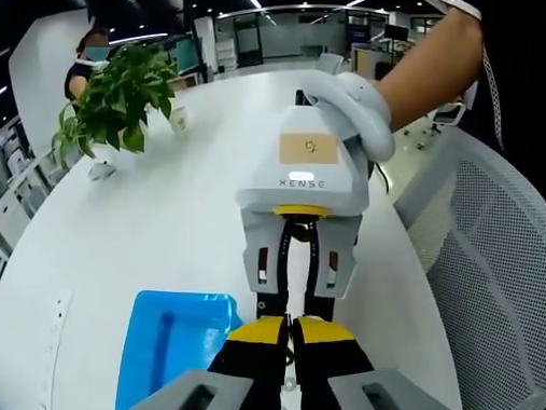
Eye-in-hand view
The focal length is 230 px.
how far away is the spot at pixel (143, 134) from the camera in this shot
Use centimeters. It's 48 centimeters away.
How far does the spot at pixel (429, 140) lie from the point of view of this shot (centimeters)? 196 centimeters or so.
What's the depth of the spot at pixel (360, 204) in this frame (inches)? Around 4 inches.
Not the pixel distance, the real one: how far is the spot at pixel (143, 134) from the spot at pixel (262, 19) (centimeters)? It comes to 620 centimeters.
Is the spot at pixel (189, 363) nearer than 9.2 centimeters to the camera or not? Nope
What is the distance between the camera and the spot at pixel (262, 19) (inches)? Close to 178 inches.
